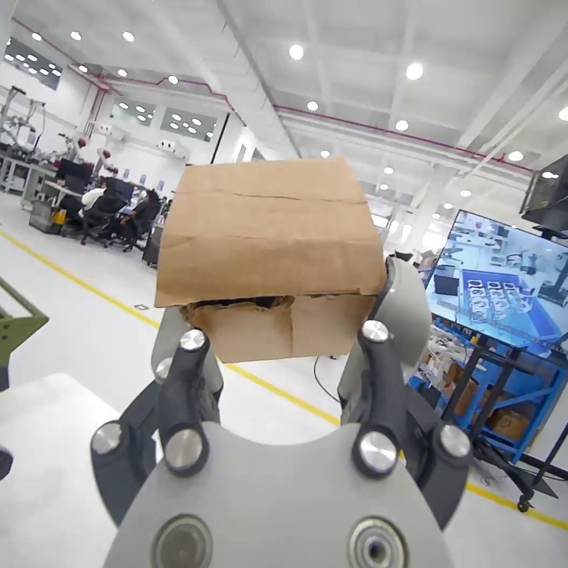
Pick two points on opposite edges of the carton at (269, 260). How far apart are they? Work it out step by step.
Real size ≈ 7.9 cm
Endpoints: (158, 268), (382, 253)
Apparent size = √((382 − 158)² + (268 − 253)²) = 225 px
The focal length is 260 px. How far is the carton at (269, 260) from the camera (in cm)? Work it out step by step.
Depth = focal length × real size / apparent size = 260 × 7.9 / 225 = 9.1 cm
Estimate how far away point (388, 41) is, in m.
3.11
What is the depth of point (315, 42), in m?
3.56
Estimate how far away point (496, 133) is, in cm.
382.1
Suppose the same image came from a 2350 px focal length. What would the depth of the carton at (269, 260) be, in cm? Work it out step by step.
Depth = focal length × real size / apparent size = 2350 × 7.9 / 225 = 82.5 cm
